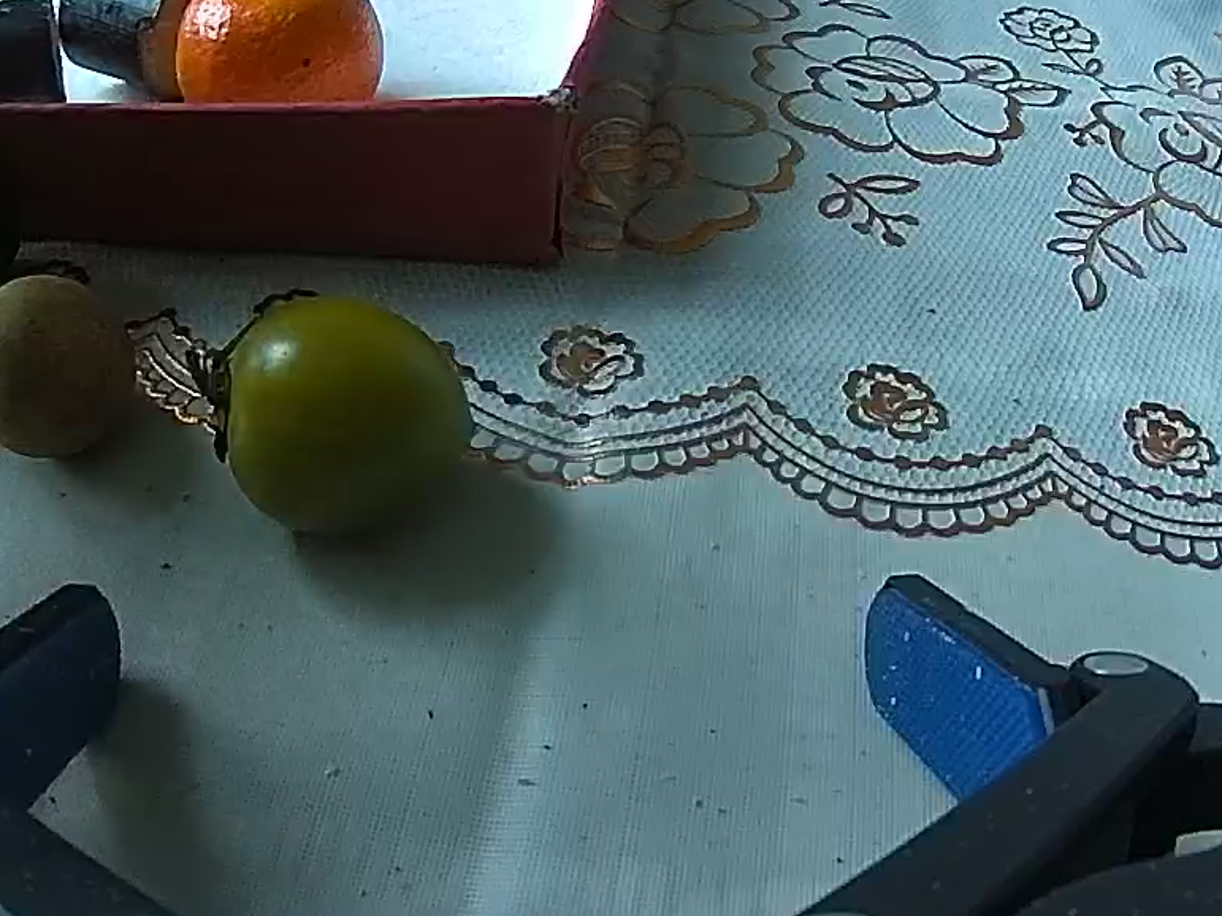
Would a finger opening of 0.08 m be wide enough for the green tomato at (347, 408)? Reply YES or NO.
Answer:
YES
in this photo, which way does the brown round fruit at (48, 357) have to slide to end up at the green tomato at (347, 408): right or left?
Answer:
right
